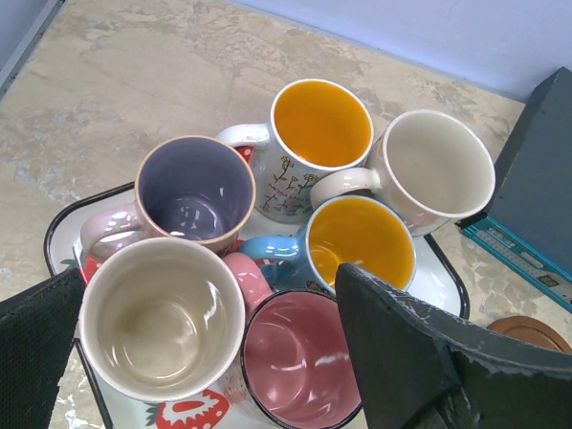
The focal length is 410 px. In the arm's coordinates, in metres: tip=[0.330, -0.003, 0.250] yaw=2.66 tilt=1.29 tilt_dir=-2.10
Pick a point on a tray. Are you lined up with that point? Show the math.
Tray: at (437, 285)
Where the gripper would land if lowered vertically: (177, 348)
Gap right in the image ≈ 0.260 m
Gap up in the image ≈ 0.067 m
Image right, in the arm's axes = (cos(yaw), sin(yaw)) = (cos(2.66), sin(2.66)) = (-0.886, 0.463)
Image up, in the arm's axes = (-sin(yaw), cos(yaw)) = (-0.463, -0.886)
Move = gap right * image right + gap up * image up = 0.260 * (-0.886, 0.463) + 0.067 * (-0.463, -0.886) = (-0.261, 0.061) m
Target = tip + move = (0.330, -0.003) + (-0.261, 0.061) = (0.069, 0.058) m
Distance to move = sqrt((-0.261)^2 + 0.061^2) = 0.268 m
Lined up (within 0.02 m)? 0.268 >= 0.02, so no
